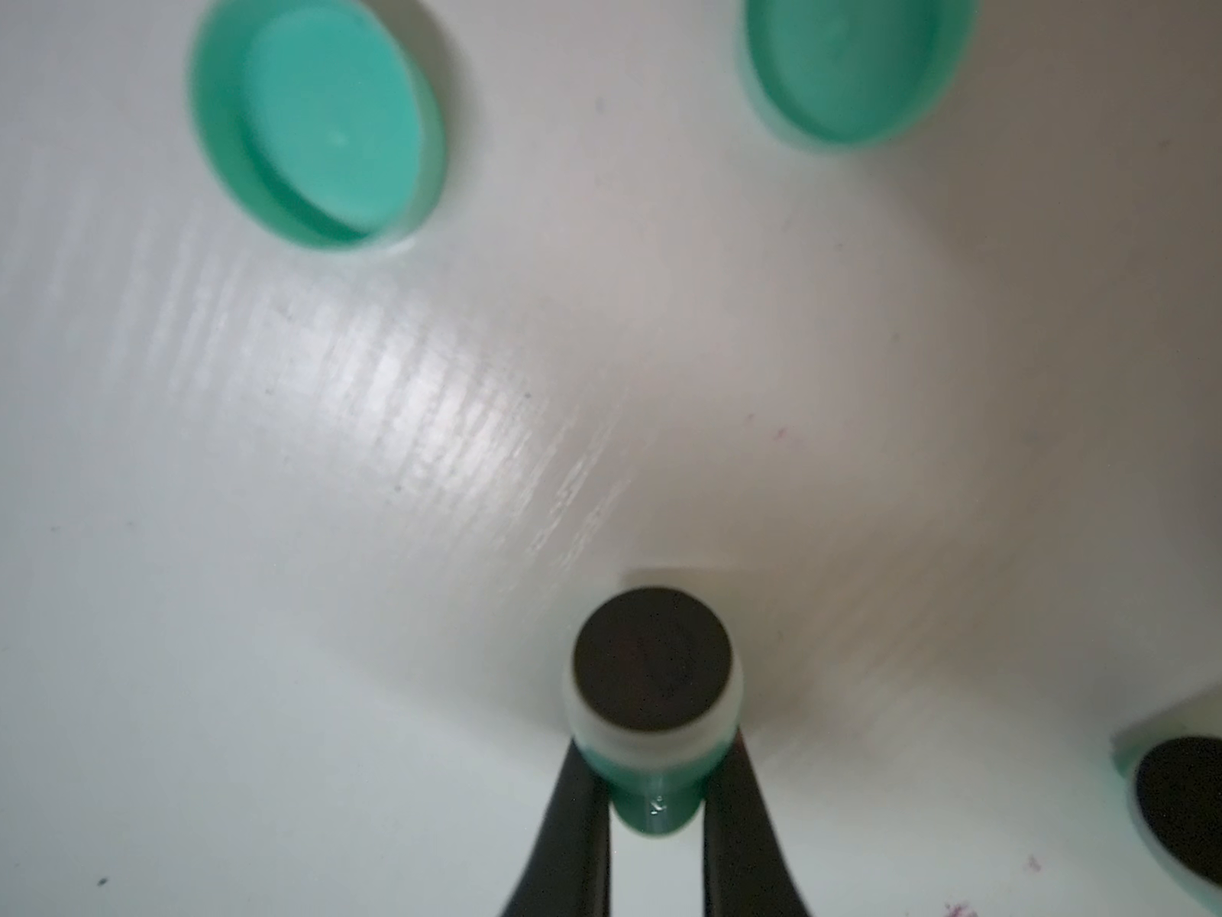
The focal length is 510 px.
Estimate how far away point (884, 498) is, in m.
0.084
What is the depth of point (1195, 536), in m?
0.088
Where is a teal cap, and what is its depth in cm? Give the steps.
Position in the image: (315, 109)
Endpoints: (195, 123), (441, 123)
Apparent span = 441 - 195 = 246 px
True span ≈ 2.8 cm
Depth = focal length * true span / apparent span = 510 * 2.8 / 246 = 5.8 cm
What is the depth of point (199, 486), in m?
0.078
